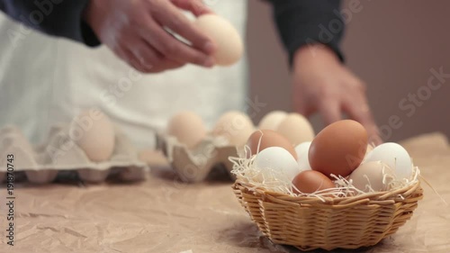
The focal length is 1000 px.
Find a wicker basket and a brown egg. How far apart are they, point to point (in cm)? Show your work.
Wicker basket: pixel (328, 217), depth ~ 83.7 cm
Brown egg: pixel (338, 148), depth ~ 86.2 cm
Difference in the image plane ~ 5.9 cm
Depth difference = 86.2 - 83.7 = 2.5 cm
Distance = sqrt(difference in the image plane**2 + depth difference**2) = sqrt(5.9**2 + 2.5**2) = 6.4 cm
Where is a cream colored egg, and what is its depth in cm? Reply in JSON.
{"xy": [94, 134], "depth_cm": 110.4}
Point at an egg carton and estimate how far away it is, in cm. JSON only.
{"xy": [198, 158], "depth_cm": 110.9}
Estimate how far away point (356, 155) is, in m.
0.868
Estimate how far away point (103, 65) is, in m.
1.398
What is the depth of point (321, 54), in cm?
130.7
